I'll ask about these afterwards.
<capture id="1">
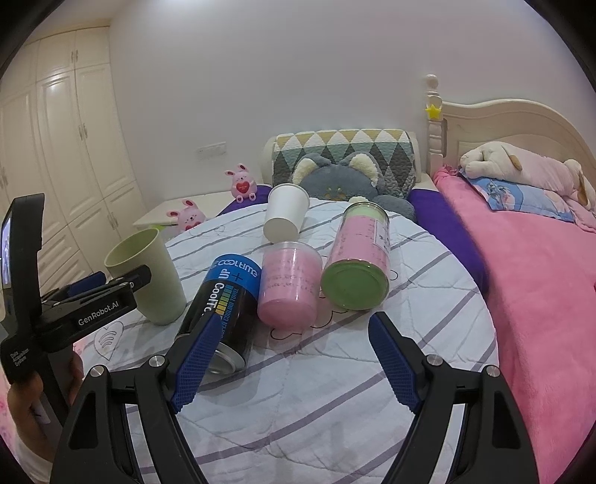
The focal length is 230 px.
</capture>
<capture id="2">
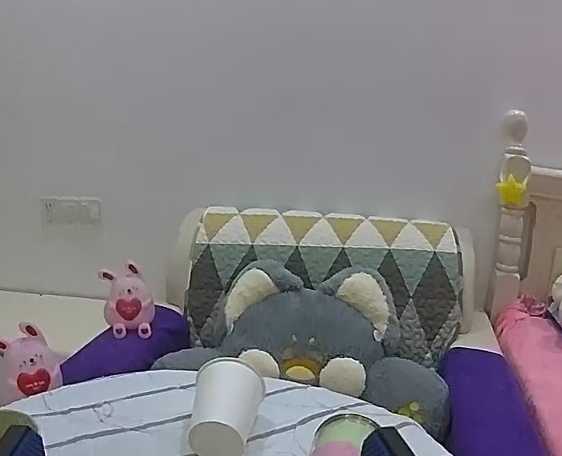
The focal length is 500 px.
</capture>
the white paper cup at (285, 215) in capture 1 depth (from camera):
32.6 centimetres
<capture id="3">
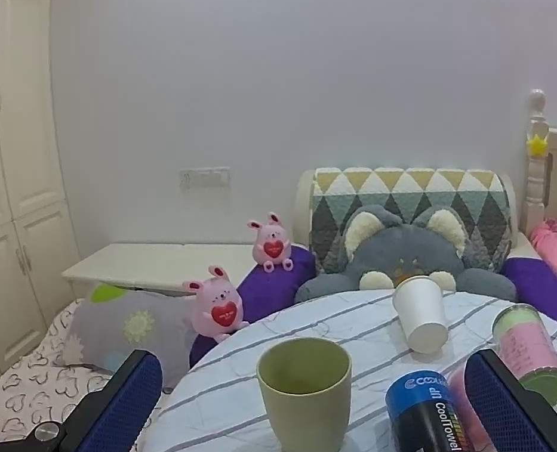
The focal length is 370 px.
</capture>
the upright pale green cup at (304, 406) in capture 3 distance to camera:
25.8 centimetres
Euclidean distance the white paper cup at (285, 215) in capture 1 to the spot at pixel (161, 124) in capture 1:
159.9 centimetres
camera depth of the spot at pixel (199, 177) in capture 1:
146.2 centimetres
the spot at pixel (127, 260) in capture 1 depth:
18.6 centimetres
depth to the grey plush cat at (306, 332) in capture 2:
101.3 centimetres
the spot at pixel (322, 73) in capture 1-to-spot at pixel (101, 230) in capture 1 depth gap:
50.3 centimetres
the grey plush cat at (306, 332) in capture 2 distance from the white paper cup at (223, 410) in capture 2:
60.1 centimetres
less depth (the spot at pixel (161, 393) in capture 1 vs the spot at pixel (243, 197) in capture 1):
the spot at pixel (161, 393) in capture 1
